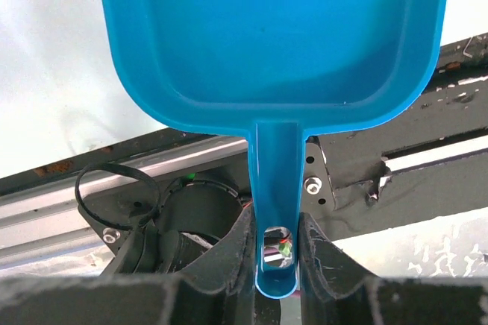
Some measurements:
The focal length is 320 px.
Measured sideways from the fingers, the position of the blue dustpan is 0.2 inches to the left.
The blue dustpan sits 5.1 inches from the camera.
